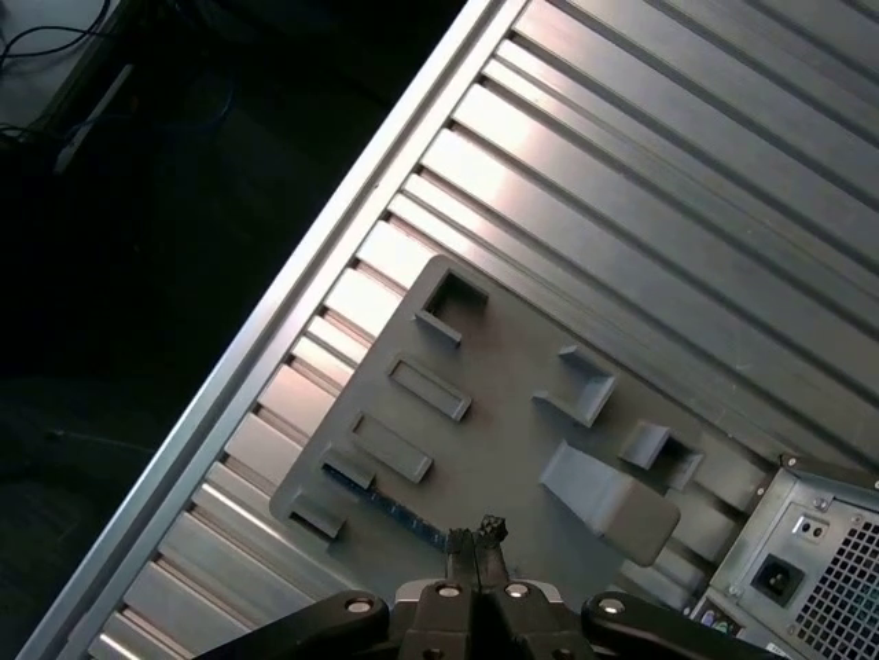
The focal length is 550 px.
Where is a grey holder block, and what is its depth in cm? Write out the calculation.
Location: (618, 508)
Edges: (590, 528), (625, 475)
Span in pixels = √((625 − 590)² + (528 − 475)²) = 64 px
Real span ≈ 2.6 cm
Depth = focal length × real span / span in pixels = 550 × 2.6 / 64 = 22.3 cm
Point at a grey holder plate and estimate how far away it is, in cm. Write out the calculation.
Location: (449, 420)
Edges: (351, 380), (620, 560)
Span in pixels = √((620 − 351)² + (560 − 380)²) = 324 px
Real span ≈ 21.4 cm
Depth = focal length × real span / span in pixels = 550 × 21.4 / 324 = 36.3 cm
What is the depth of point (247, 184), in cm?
117.3
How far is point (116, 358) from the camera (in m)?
1.16
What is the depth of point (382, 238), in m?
0.38
